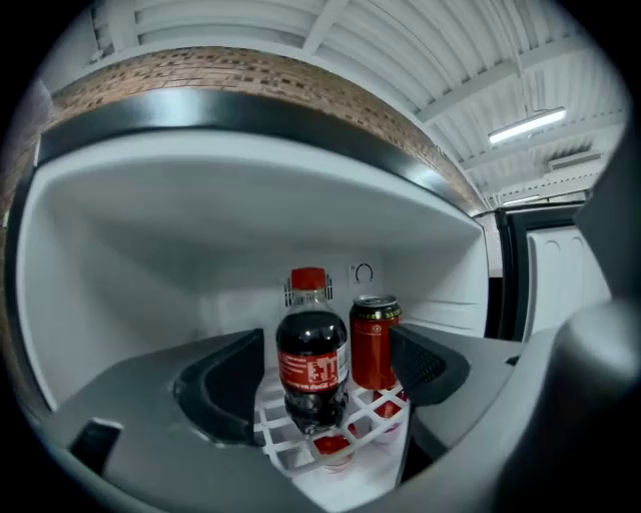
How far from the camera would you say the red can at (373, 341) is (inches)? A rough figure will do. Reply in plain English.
Relative to the camera, the red can at (373, 341) sits at a depth of 6 in.
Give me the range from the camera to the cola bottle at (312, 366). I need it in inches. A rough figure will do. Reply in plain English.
The camera sees the cola bottle at (312, 366) at a depth of 4 in.
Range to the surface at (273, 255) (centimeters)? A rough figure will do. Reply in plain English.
The surface at (273, 255) appears at a camera distance of 22 cm.
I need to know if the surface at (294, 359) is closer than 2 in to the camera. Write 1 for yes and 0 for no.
0
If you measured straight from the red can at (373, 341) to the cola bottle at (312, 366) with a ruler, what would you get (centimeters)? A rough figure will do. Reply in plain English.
Measured point to point, the red can at (373, 341) and the cola bottle at (312, 366) are 8 cm apart.
